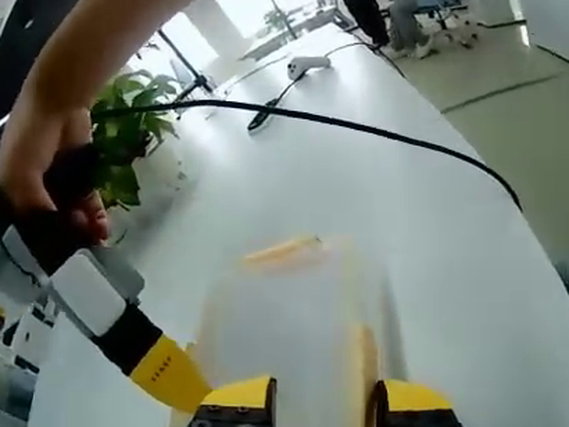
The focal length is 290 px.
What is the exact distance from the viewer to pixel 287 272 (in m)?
0.262

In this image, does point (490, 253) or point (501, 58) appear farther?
point (501, 58)

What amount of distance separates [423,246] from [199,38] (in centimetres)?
459.4

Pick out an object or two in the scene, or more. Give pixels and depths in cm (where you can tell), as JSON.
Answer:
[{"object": "potted plant", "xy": [131, 131], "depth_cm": 51.0}, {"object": "clear plastic container", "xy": [297, 325]}, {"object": "black cable", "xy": [360, 126]}, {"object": "white table", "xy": [471, 262], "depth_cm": 17.3}]

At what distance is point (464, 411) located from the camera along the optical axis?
112mm

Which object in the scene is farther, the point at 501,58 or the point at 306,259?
the point at 501,58

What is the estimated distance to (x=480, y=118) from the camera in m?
1.492

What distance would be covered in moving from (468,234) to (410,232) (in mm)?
49

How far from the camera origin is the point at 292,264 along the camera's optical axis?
0.268m

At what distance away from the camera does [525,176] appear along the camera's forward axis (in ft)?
3.500

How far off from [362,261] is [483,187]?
0.124 meters

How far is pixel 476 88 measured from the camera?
5.593ft

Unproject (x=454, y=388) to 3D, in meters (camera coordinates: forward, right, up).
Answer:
(0.125, 0.095, -0.099)

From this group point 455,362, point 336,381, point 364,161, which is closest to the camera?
point 455,362

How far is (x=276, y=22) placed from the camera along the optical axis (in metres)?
3.471

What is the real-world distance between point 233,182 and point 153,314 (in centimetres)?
24.7

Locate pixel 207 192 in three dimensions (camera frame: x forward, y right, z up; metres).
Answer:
(0.539, -0.145, 0.042)

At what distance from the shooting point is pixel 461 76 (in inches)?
74.94
